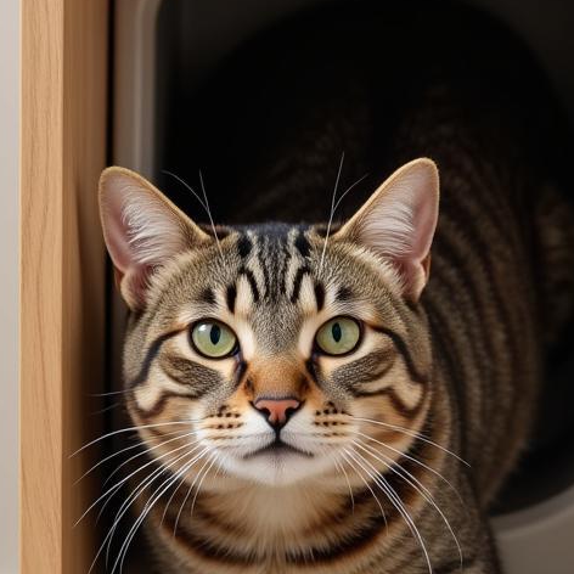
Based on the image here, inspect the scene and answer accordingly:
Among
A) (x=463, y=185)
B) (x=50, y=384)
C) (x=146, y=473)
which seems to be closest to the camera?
(x=50, y=384)

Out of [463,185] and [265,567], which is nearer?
[265,567]

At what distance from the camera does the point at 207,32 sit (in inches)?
65.9

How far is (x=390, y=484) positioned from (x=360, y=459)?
81 millimetres

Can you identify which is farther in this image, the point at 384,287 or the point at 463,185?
the point at 463,185

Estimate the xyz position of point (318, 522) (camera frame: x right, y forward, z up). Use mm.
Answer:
(25, 1098, -188)

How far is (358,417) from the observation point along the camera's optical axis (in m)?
1.04

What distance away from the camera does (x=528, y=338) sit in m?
1.51

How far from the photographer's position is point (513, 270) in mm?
1498

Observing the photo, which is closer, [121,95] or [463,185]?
[121,95]

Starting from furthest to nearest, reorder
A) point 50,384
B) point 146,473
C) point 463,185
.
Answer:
point 463,185 → point 146,473 → point 50,384

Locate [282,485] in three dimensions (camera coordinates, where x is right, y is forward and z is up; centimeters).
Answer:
(0, 104, -15)

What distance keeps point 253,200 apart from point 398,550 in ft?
1.60

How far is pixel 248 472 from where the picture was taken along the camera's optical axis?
101 centimetres

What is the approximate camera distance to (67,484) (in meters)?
1.01

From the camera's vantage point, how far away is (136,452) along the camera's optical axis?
1175mm

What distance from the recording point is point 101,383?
117 centimetres

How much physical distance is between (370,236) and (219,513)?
0.84 feet

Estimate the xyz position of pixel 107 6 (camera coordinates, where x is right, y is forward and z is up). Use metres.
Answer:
(-0.16, 1.22, 0.24)

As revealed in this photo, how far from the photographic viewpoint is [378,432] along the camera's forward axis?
1076mm

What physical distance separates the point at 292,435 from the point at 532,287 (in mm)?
623

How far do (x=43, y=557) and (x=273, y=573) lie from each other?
21 centimetres

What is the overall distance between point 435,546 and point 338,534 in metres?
0.09
